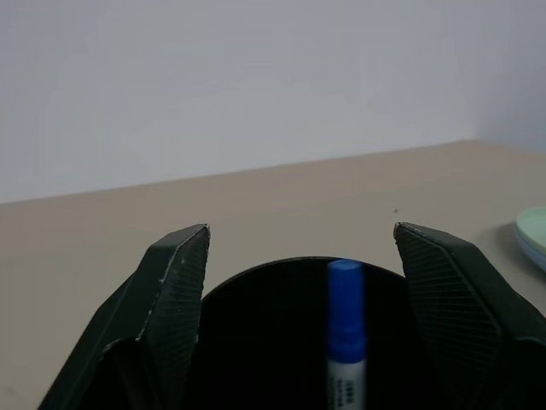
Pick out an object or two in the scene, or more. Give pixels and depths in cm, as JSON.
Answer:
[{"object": "blue-capped marker", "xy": [345, 319], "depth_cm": 14.2}]

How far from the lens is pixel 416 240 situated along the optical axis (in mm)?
88

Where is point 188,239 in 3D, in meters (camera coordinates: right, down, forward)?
(-0.021, 0.008, 0.082)

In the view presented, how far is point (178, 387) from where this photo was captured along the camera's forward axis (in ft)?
0.232

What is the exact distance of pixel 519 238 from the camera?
1.044 ft

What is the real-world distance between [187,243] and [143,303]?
0.070 ft

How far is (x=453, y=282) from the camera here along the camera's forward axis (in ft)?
0.230

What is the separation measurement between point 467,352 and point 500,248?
0.337 meters

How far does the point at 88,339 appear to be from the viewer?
60mm

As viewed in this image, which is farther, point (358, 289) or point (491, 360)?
point (358, 289)

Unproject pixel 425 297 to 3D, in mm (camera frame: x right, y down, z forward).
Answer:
(37, 22, 83)

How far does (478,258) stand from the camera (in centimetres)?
7.1

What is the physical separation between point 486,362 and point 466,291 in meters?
0.013

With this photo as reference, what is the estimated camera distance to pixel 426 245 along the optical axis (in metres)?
0.082

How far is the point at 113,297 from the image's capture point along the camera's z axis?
0.064 meters

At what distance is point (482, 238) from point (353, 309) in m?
0.290

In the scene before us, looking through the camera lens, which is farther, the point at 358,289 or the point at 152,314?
the point at 358,289
